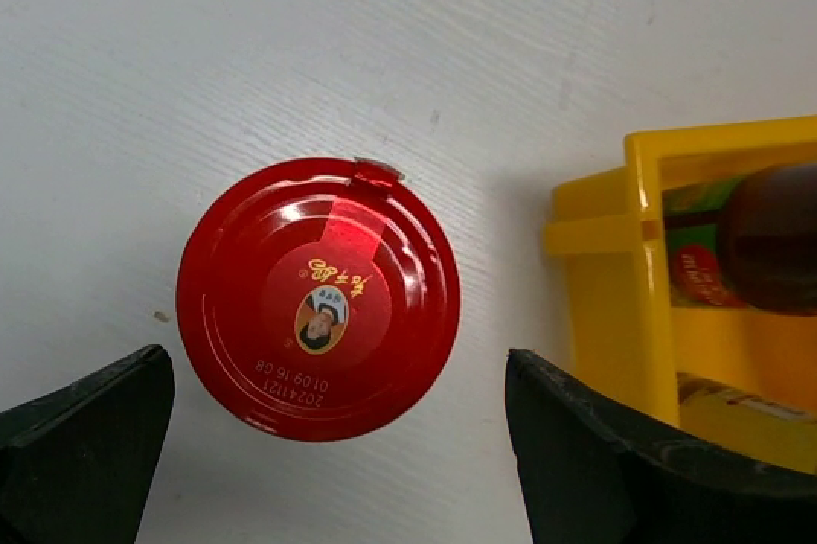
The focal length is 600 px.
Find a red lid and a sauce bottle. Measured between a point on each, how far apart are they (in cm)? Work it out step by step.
Red lid: pixel (319, 287), depth ~ 13.4 cm
Sauce bottle: pixel (762, 241), depth ~ 18.8 cm
Gap in the image plane ~ 13.8 cm
Depth gap = 18.8 - 13.4 = 5.4 cm
Distance = sqrt(gap in the image plane**2 + depth gap**2) = sqrt(13.8**2 + 5.4**2) = 14.8 cm
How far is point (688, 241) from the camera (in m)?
0.216
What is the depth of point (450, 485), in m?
0.280
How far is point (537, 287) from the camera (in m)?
0.284
